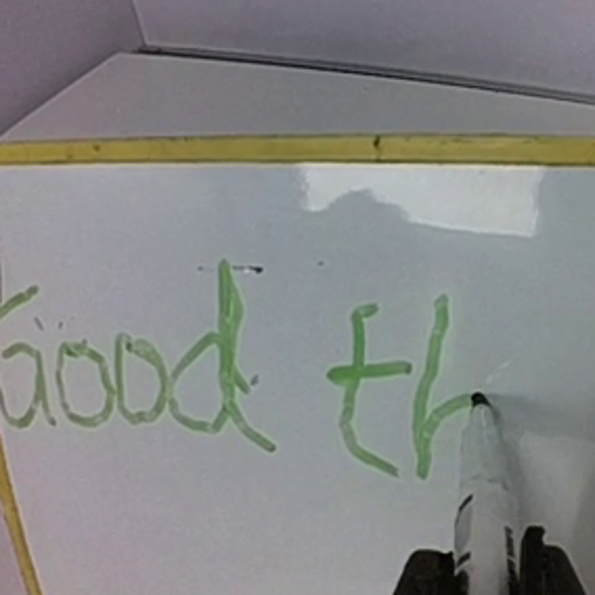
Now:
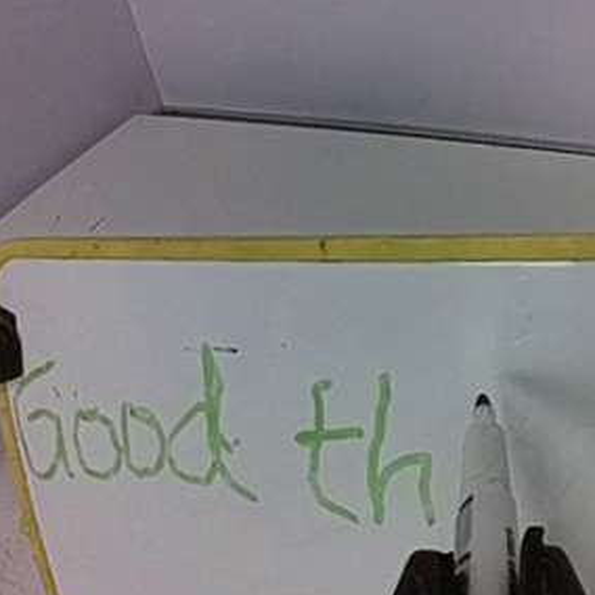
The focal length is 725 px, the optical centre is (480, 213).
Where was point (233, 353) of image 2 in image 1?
[257, 273]
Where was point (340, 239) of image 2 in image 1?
[398, 137]
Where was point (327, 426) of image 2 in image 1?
[368, 360]
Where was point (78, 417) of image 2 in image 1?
[63, 353]
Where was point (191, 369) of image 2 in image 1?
[204, 293]
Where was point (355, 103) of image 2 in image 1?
[346, 45]
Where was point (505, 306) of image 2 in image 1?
[591, 220]
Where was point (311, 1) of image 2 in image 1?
out of view
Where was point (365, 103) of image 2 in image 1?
[357, 45]
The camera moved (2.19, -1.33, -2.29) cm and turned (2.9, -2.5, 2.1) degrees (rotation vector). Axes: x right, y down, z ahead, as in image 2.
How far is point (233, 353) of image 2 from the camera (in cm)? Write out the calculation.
Same point in image 1: (257, 273)
Lens distortion: too large to triangulate
Estimated depth ≈ 17.5 cm
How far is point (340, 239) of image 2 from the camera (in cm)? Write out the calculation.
Same point in image 1: (398, 137)
Lens distortion: small
Corrected for the turn = (398, 137) rotated by (-2.9, 2.5, -2.1) degrees = (428, 177)
Parallax in x = 428 − 340 = 88 px
Pixels from centre = 428 − 480 = -52 px
Depth = (focal length × move right − pixels from centre × move ahead) ÷ parallax = (725 × 2.19 − (-52) × (-2.29)) ÷ 88 = (1587.75 − 119.08) ÷ 88 = 1468.67 ÷ 88 = 16.7 cm
